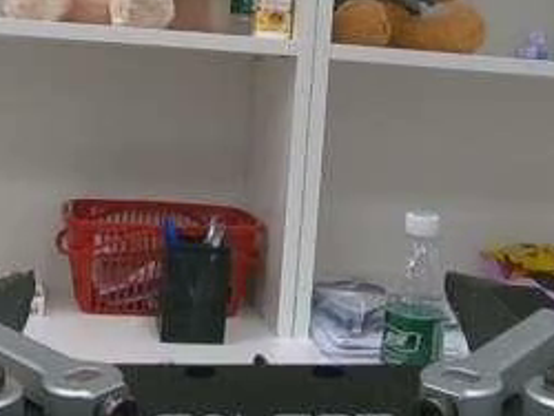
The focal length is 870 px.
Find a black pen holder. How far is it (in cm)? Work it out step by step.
Position in the image: (198, 271)
Endpoints: (195, 244), (195, 341)
Span in pixels = 341 - 244 = 97 px
Physical span: about 10.8 cm
Depth = focal length * physical span / span in pixels = 870 * 10.8 / 97 = 96.9 cm
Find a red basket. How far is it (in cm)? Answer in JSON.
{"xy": [114, 240], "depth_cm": 102.6}
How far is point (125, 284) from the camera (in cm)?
104.4
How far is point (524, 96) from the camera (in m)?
1.297
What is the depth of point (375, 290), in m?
1.076
